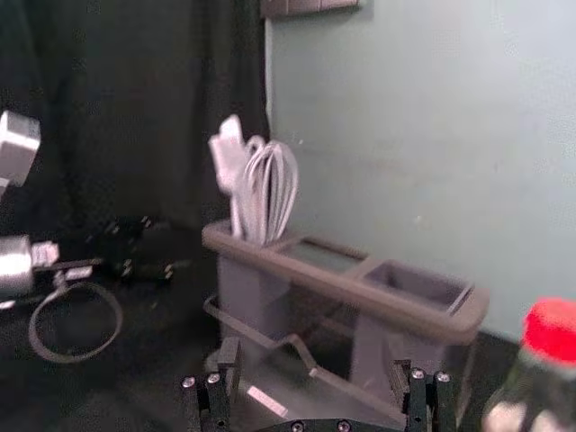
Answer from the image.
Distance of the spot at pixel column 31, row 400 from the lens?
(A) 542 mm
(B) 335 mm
B
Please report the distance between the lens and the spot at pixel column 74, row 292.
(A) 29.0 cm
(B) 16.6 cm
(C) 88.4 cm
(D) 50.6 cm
D
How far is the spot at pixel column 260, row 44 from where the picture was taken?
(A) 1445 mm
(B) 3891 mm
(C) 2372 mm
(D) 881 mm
D
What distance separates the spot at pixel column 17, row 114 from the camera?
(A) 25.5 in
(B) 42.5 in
A
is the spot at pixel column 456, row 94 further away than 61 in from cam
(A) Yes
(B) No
B
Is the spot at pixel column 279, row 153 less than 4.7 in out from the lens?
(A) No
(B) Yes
A
